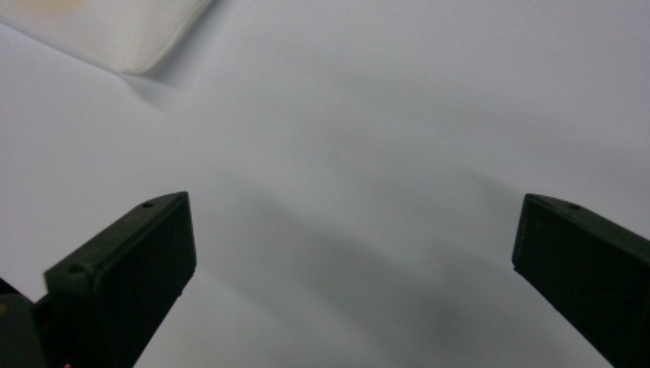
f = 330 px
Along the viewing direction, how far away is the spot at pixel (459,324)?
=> 121 mm, roughly.
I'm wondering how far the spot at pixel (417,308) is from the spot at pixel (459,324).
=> It's about 15 mm.
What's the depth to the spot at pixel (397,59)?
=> Roughly 146 mm.
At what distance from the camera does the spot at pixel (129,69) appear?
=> About 161 mm.
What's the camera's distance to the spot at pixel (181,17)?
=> The depth is 165 mm.
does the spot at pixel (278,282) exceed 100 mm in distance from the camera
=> Yep
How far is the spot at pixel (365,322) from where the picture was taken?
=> It's roughly 124 mm from the lens.
